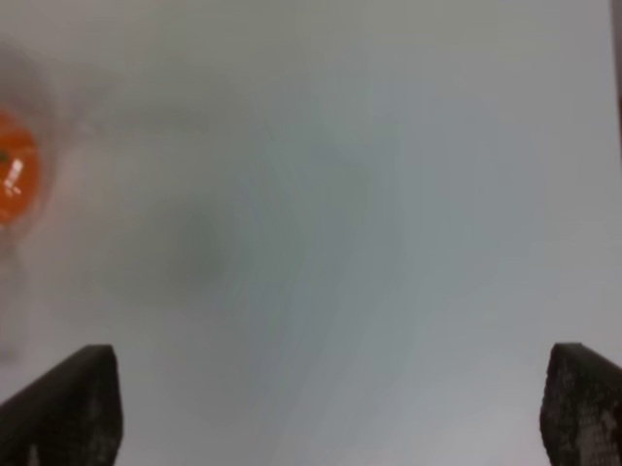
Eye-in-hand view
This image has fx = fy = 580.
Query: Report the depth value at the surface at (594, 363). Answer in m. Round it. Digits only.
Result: 0.10
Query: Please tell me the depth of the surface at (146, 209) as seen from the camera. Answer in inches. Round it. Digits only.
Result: 15
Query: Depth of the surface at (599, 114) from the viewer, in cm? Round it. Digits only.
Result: 38
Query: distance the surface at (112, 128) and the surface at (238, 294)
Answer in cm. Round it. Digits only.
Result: 13
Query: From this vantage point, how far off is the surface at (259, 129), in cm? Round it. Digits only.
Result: 37
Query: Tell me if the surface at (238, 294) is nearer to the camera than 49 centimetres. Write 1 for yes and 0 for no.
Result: 1
